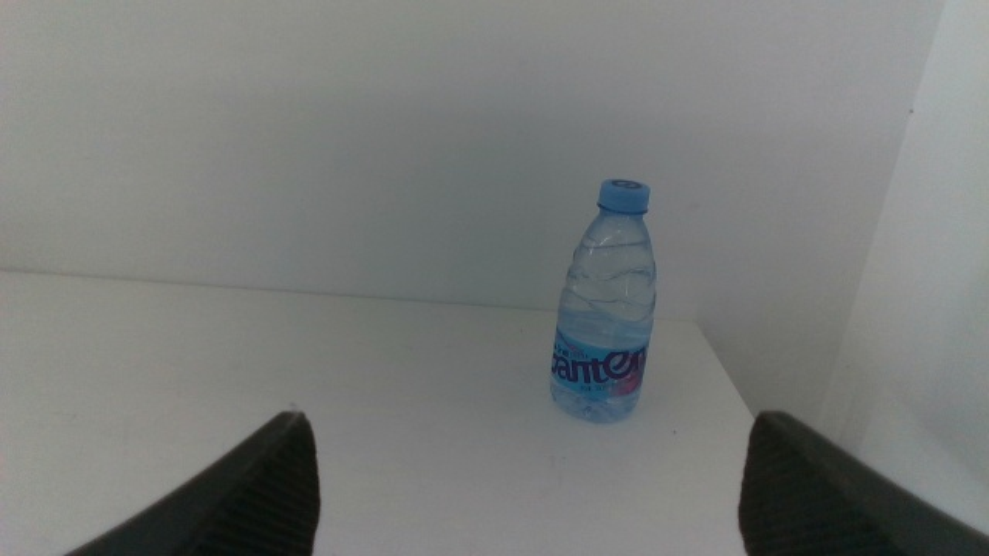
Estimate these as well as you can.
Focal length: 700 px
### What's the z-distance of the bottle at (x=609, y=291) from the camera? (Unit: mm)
440 millimeters.

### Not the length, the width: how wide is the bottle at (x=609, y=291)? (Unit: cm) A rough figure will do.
6 centimeters.

